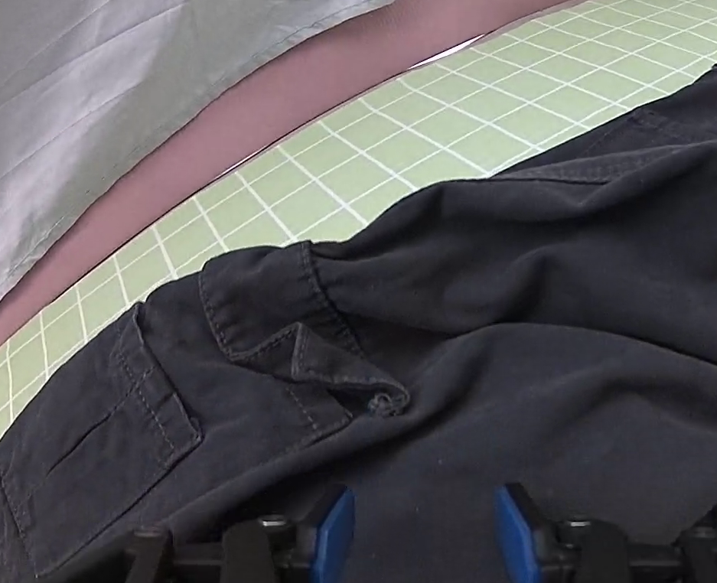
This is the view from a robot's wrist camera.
Behind the spot at (438,370), at a greater camera distance, sits the pale sheet at (75,55), by 15.2 cm.
Behind the spot at (523,141), at a greater camera distance, sits the grid mat at (496,86), by 6.2 cm.
Behind the trousers at (572,300), at a greater camera distance, sits the pink strip at (281,78), by 24.3 cm.
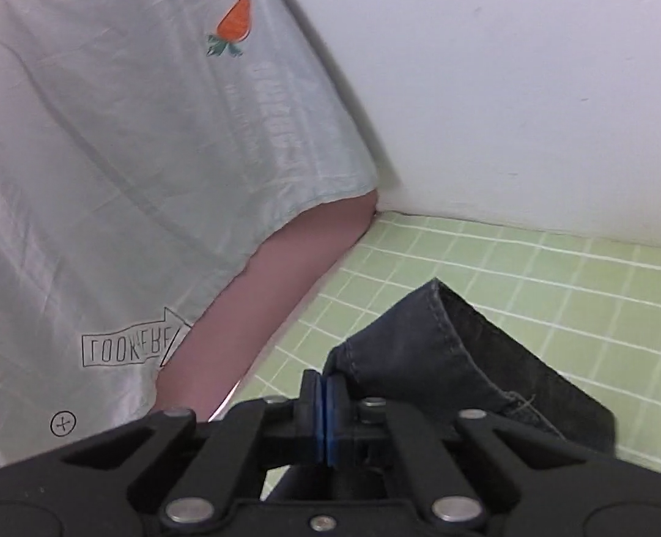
Behind the green sheet at (654,331), at a greater camera distance, sits the pale blue printed sheet at (43,117), by 7.7 cm.
Behind the white wall at (562,25), at a greater camera distance, sits the spot at (162,82), by 13.8 cm.
Behind the spot at (649,388), at a greater camera distance, sits the spot at (504,315), by 8.6 cm.
